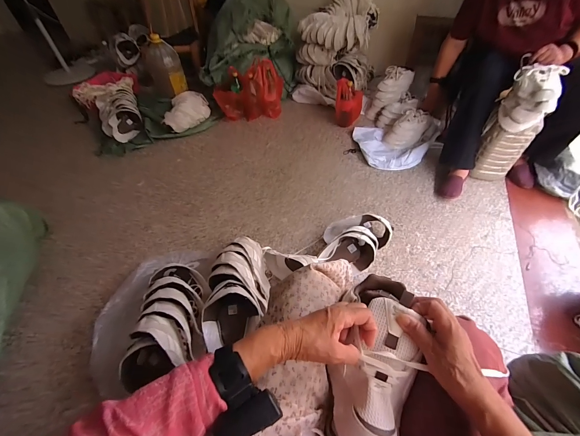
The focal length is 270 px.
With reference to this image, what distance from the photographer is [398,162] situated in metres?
1.349

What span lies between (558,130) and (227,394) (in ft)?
5.090

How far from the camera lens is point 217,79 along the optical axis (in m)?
1.629

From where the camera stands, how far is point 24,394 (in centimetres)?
72.8

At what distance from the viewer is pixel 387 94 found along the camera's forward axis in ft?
5.087

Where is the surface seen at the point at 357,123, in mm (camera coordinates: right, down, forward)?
(405, -569, 1632)

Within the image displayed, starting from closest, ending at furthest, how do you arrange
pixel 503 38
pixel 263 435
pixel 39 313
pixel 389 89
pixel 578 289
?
1. pixel 263 435
2. pixel 39 313
3. pixel 578 289
4. pixel 503 38
5. pixel 389 89

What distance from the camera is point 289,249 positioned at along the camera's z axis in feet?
3.394

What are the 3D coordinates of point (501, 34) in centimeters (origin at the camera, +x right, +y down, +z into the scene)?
(85.1, -73.7, 109.2)

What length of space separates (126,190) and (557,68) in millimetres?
1791

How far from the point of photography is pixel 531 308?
0.888 meters

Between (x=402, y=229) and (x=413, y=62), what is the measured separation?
1.236 metres

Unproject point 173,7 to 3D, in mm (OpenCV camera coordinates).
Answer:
(-766, -1385, 1791)

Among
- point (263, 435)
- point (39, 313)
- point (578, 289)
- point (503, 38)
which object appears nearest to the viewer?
point (263, 435)

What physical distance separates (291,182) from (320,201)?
17.8 centimetres

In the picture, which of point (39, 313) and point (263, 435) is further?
point (39, 313)

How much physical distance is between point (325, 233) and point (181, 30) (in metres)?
1.807

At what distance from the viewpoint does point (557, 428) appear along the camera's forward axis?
0.528m

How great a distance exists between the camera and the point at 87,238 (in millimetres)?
1052

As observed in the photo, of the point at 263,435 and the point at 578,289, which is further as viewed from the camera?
the point at 578,289

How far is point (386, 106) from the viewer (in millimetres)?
1600

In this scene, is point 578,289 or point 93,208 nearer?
point 578,289

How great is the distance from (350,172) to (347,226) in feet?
1.326
